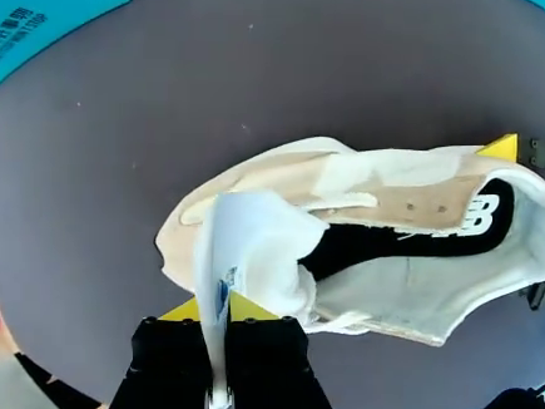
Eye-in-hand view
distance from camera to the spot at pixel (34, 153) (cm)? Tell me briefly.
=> Depth: 23.1 centimetres.
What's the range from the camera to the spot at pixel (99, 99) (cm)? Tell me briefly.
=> 20.5 centimetres from the camera.
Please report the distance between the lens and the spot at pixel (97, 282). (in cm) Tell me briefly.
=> Depth: 25.8 centimetres.
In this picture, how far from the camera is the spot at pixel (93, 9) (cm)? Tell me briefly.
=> 16.7 centimetres.
